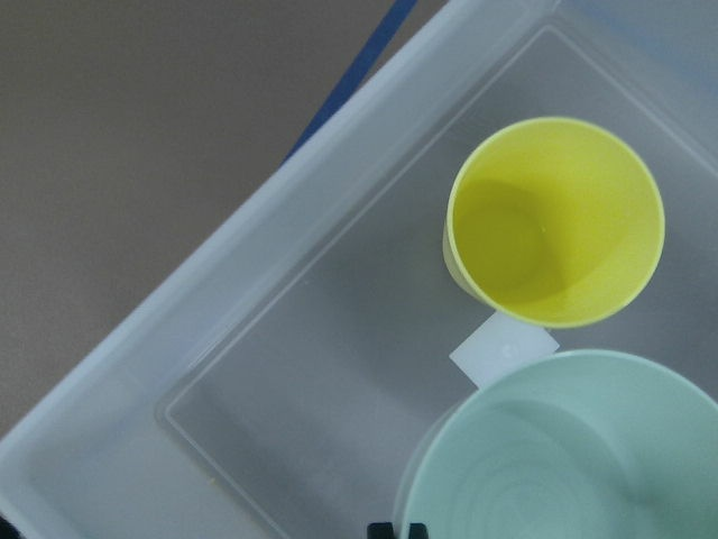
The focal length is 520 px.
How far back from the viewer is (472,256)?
0.868ft

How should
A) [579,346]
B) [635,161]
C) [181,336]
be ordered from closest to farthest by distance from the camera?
[635,161], [181,336], [579,346]

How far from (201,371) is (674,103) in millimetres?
281

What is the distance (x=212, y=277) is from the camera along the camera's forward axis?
188mm

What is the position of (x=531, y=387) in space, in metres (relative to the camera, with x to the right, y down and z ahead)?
(0.069, 0.046, 0.211)

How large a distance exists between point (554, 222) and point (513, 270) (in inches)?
1.21

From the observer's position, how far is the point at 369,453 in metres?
0.26

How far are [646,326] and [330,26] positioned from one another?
22.6 cm

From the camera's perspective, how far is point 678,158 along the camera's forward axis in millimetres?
269

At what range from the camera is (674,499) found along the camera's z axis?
0.658ft

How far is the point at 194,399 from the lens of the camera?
0.26 m

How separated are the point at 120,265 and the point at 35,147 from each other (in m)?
0.08

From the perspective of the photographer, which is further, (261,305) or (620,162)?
(261,305)

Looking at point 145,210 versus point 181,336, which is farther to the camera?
point 145,210

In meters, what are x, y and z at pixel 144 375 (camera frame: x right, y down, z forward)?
(-0.095, 0.045, 0.229)

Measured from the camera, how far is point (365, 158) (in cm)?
22.9

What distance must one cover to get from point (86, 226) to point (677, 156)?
308mm

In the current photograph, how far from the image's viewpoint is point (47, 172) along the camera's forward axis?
0.27 meters

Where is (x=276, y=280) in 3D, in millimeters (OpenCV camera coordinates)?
(-42, 4, 264)

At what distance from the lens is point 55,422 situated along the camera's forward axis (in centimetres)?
17.3

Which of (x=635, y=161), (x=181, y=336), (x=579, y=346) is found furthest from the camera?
(x=579, y=346)

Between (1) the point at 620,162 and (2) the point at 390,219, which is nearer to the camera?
(1) the point at 620,162

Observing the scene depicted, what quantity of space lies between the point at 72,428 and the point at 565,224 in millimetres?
224
